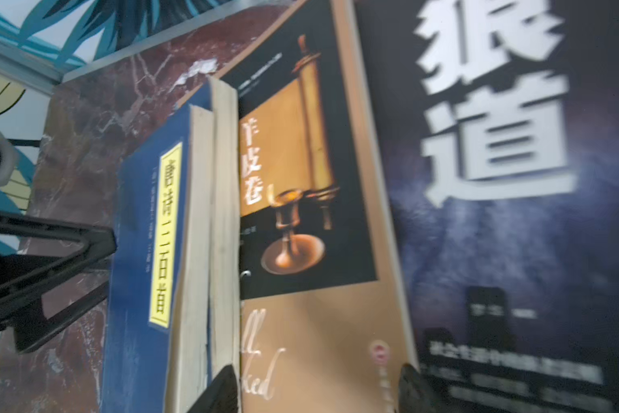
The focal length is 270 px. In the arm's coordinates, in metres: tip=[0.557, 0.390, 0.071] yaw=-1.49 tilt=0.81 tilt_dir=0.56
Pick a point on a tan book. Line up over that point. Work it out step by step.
Tan book: at (312, 354)
Spot straight below the gripper: (334, 368)
Gap right in the image: about -0.011 m
Gap up in the image: about 0.003 m
Image right, in the arm's axes = (cos(yaw), sin(yaw)) = (cos(-1.49), sin(-1.49)) = (0.081, -0.997)
Image up, in the arm's axes = (-sin(yaw), cos(yaw)) = (0.997, 0.081)
Move = gap right * image right + gap up * image up = -0.011 * (0.081, -0.997) + 0.003 * (0.997, 0.081) = (0.002, 0.011) m
Goal = tip + move = (0.557, 0.390) + (0.002, 0.011) = (0.559, 0.401) m
Length of the move = sqrt(0.002^2 + 0.011^2) = 0.011 m
Already lined up (within 0.02 m)? 0.011 < 0.02, so yes
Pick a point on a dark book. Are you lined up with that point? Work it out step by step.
Dark book: at (523, 194)
Spot straight below the gripper: (334, 368)
Gap right in the image: about 0.071 m
Gap up in the image: about 0.059 m
Image right, in the arm's axes = (cos(yaw), sin(yaw)) = (cos(-1.49), sin(-1.49)) = (0.081, -0.997)
Image up, in the arm's axes = (-sin(yaw), cos(yaw)) = (0.997, 0.081)
Move = gap right * image right + gap up * image up = 0.071 * (0.081, -0.997) + 0.059 * (0.997, 0.081) = (0.065, -0.066) m
Goal = tip + move = (0.557, 0.390) + (0.065, -0.066) = (0.622, 0.324) m
Length of the move = sqrt(0.065^2 + (-0.066)^2) = 0.093 m
Lined up (within 0.02 m)? 0.093 >= 0.02, so no
